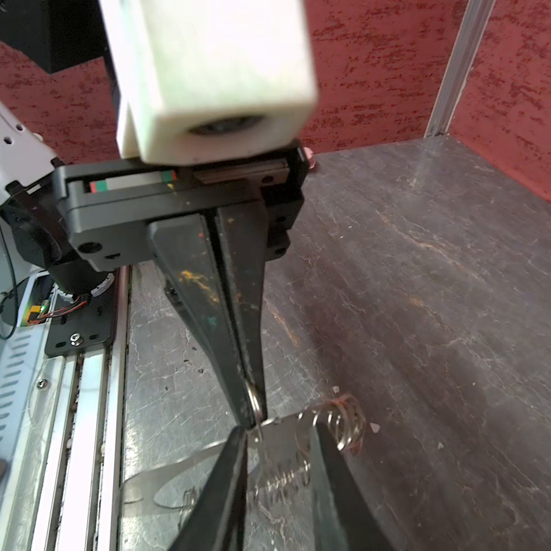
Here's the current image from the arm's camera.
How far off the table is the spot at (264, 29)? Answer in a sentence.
Its height is 30.1 centimeters.
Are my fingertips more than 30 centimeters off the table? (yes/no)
No
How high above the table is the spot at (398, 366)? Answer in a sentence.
It's 0.0 centimeters up.
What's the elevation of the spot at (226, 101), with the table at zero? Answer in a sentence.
Its height is 29.2 centimeters.
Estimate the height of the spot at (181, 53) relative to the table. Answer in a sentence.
Its height is 29.9 centimeters.
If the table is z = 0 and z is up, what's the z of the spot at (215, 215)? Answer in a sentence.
It's 23.8 centimeters up.
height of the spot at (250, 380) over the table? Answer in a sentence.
Its height is 20.2 centimeters.
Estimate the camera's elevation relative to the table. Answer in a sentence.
It's 31.2 centimeters up.
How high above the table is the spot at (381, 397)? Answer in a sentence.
It's 0.0 centimeters up.
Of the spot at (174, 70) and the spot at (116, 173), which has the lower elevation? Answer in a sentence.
It's the spot at (116, 173).
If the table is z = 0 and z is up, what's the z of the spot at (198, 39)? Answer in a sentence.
Its height is 30.0 centimeters.
